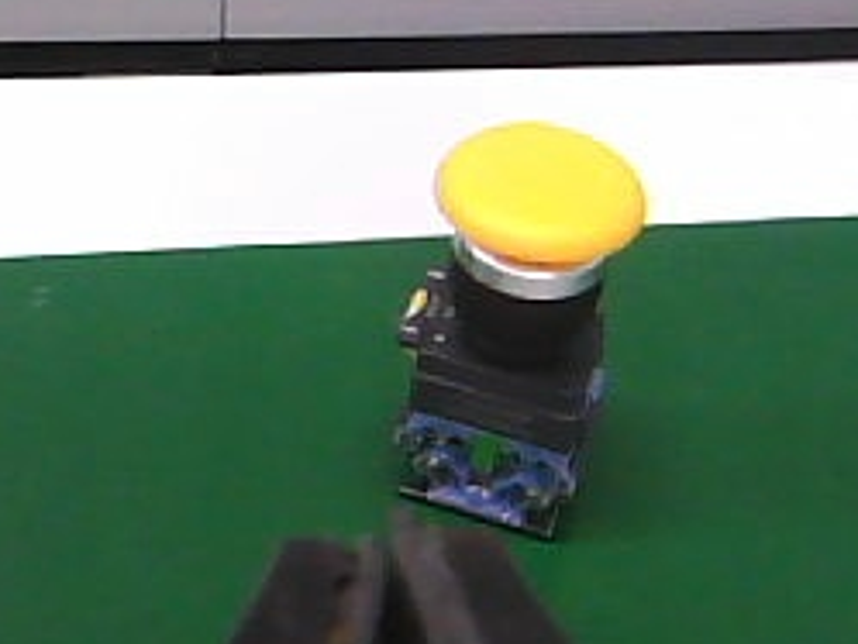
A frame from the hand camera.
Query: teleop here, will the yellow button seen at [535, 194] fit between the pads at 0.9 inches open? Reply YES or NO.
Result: NO
